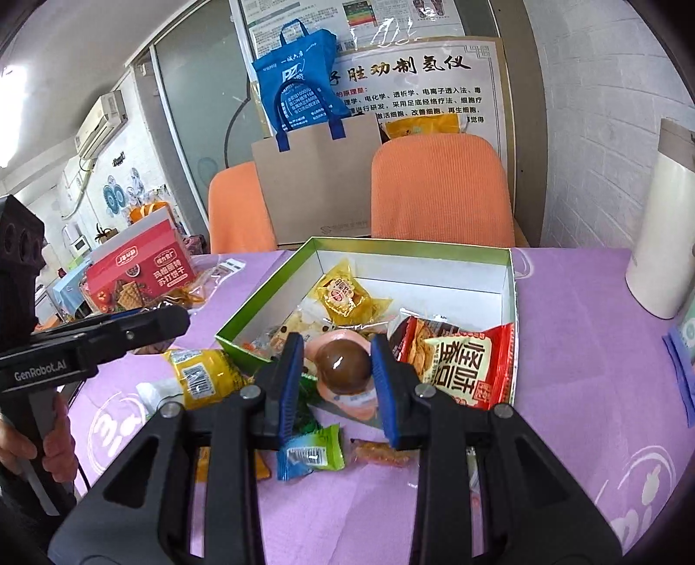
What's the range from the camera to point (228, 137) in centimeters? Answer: 109.5
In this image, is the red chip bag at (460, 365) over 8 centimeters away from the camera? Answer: yes
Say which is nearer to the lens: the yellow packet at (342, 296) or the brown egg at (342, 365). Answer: brown egg
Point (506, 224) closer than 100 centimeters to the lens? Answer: yes
